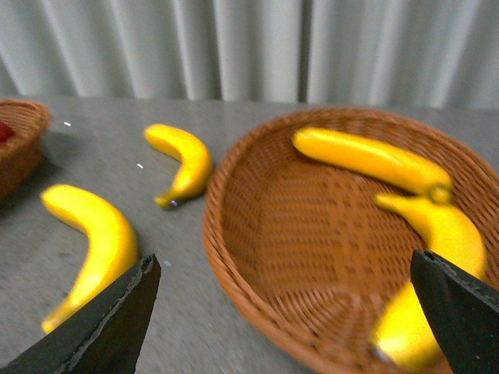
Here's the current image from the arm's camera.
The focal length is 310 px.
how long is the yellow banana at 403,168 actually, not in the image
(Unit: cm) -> The overall length of the yellow banana at 403,168 works out to 18.1 centimetres.
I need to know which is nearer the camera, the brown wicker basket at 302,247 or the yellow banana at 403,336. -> Between the yellow banana at 403,336 and the brown wicker basket at 302,247, the nearer to the camera turns out to be the yellow banana.
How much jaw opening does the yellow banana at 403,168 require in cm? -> The yellow banana at 403,168 is approximately 4.0 centimetres in width.
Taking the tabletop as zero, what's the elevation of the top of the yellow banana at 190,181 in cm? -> Measured up from the tabletop, the highest point of the yellow banana at 190,181 is at 3.7 centimetres.
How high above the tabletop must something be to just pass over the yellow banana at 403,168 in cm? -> Measured up from the tabletop, the highest point of the yellow banana at 403,168 is at 6.0 centimetres.
